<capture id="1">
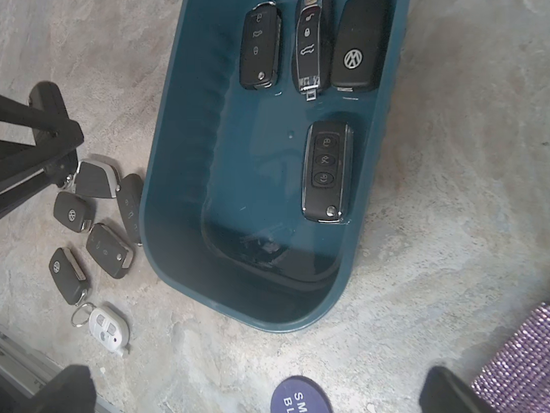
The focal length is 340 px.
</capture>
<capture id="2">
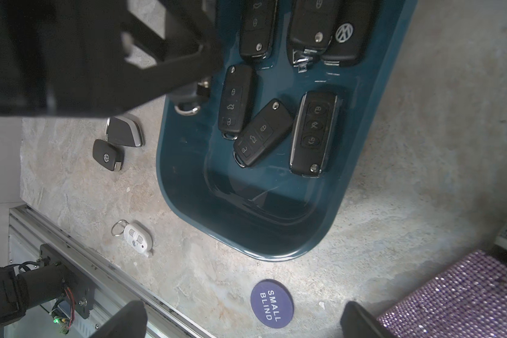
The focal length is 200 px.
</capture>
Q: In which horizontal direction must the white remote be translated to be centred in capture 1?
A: right
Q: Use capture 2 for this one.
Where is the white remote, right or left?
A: left
